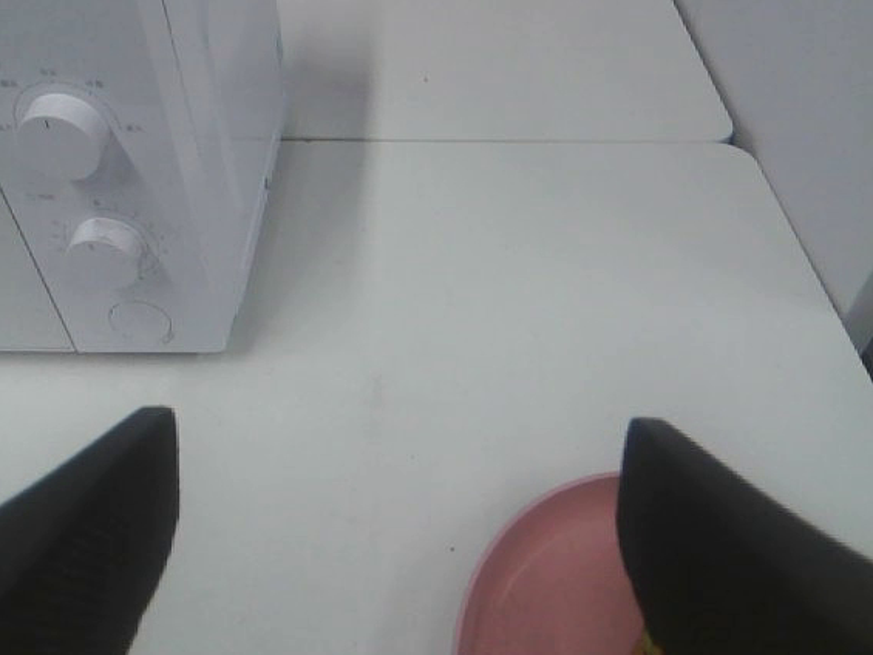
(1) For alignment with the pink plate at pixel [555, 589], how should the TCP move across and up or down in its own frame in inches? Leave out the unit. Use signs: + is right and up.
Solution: 3.0, -8.4
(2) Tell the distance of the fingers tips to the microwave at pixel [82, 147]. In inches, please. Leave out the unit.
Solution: 10.9
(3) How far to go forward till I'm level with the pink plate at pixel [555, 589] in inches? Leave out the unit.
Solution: 7.8
